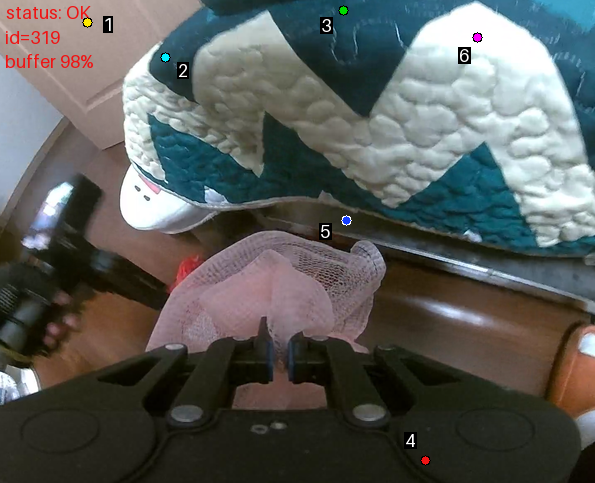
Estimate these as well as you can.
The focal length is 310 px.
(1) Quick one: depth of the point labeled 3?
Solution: Roughly 15.0 centimetres.
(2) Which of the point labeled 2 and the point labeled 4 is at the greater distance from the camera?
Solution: The point labeled 2.
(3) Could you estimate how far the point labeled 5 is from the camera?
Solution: Roughly 40.9 centimetres.
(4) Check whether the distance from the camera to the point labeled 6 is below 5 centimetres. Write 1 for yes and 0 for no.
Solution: 0
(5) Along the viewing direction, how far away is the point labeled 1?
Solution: Roughly 52.8 centimetres.
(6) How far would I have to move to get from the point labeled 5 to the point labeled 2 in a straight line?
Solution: Roughly 29.5 centimetres.
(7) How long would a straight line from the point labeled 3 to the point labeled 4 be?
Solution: Roughly 21.0 centimetres.
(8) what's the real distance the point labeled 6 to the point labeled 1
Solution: Roughly 92.1 centimetres.
